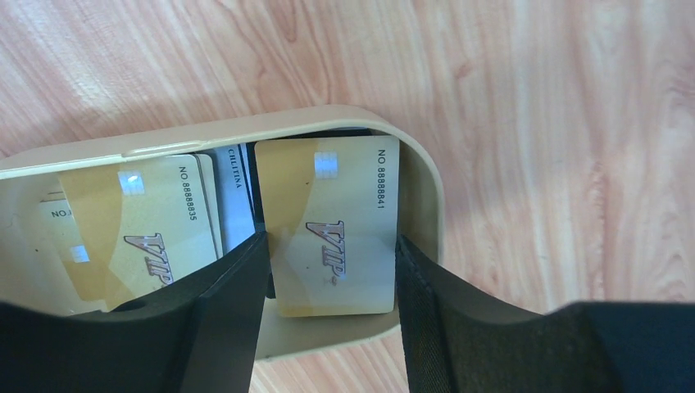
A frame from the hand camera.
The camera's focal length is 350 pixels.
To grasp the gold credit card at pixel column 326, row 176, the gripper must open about 5 centimeters.
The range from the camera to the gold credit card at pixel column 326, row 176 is 13 centimeters.
